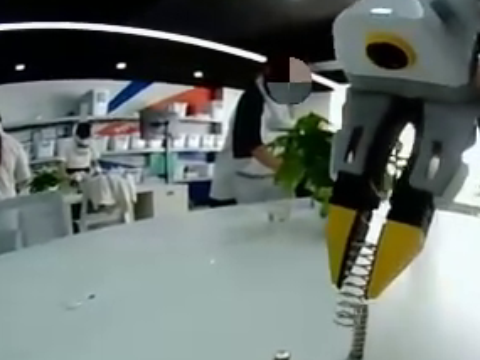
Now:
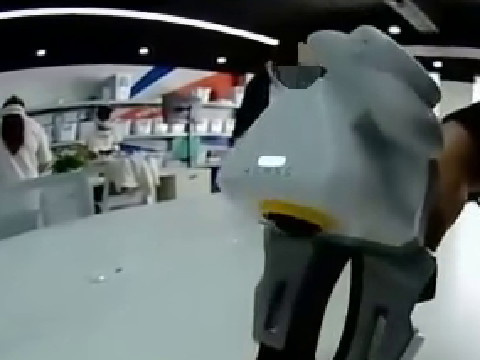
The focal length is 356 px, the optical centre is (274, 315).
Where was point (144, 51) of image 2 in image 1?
[121, 66]
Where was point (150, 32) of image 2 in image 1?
[128, 47]
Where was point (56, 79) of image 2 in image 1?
[34, 95]
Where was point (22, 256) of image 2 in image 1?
[1, 278]
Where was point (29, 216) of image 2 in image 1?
[8, 236]
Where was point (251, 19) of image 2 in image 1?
[228, 33]
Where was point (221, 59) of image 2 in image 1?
[198, 73]
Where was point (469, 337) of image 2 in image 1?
[454, 351]
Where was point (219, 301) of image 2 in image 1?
[199, 324]
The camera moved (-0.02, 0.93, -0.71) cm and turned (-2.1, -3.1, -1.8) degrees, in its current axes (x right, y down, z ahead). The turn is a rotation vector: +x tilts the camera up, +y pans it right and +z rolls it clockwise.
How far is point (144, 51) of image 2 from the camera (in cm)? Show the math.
Match in image 1: (121, 66)
Lens distortion: too large to triangulate
Depth ≈ 322.5 cm
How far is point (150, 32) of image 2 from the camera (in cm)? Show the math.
Match in image 1: (128, 47)
Lens distortion: too large to triangulate
Depth ≈ 310.8 cm
